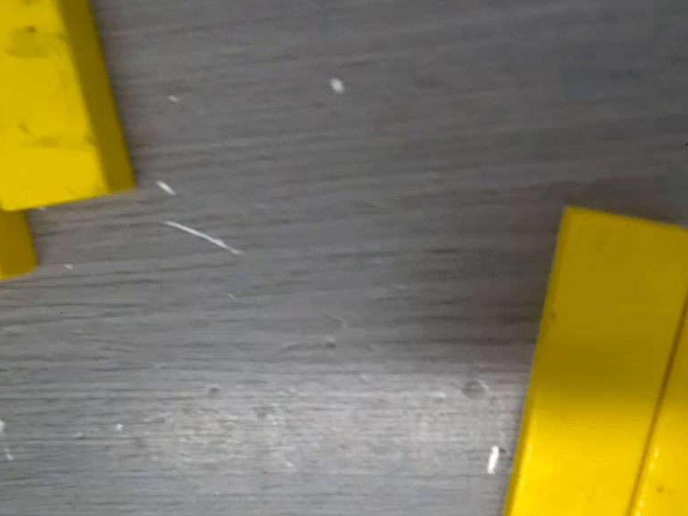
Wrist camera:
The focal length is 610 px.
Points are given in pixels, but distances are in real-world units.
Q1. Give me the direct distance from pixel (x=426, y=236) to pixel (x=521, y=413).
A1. 5.2 centimetres

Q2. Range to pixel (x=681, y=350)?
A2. 13.1 centimetres

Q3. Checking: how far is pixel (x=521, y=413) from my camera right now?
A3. 15.7 centimetres

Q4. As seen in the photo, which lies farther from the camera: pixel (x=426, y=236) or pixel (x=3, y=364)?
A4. Pixel (x=3, y=364)

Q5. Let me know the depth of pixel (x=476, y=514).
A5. 16.5 centimetres

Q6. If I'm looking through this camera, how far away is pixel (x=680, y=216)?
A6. 14.0 centimetres

